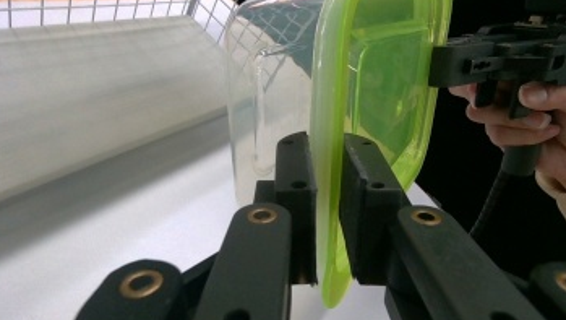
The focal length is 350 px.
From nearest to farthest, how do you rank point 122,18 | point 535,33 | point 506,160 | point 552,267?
1. point 552,267
2. point 535,33
3. point 506,160
4. point 122,18

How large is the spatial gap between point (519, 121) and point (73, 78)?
0.39 meters

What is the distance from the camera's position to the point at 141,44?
1.405ft

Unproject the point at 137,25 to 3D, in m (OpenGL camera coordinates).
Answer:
(-0.179, 0.166, -0.445)

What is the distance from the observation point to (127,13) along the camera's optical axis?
0.45m

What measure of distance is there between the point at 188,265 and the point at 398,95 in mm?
210

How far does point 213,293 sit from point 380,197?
1.71 inches

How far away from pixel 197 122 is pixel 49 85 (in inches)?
5.41

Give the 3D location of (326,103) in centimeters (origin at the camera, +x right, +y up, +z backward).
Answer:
(1.3, 1.6, -10.2)

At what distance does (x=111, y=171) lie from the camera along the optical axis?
1.013ft

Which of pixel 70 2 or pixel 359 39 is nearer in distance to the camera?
pixel 359 39

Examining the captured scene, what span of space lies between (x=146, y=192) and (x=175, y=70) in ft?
0.59

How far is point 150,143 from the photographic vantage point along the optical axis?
347mm

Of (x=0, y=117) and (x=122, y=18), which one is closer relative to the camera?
(x=0, y=117)

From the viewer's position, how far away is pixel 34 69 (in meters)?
0.33

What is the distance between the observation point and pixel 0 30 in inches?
13.34

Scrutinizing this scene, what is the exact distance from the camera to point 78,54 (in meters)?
0.37

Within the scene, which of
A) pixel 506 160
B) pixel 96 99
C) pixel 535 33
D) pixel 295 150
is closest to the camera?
pixel 295 150

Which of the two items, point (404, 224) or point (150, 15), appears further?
point (150, 15)

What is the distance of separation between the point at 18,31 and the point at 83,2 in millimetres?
96

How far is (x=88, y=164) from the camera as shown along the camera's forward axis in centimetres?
30.1

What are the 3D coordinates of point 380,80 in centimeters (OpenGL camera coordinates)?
(5.2, 4.2, -18.6)

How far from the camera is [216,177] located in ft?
1.19
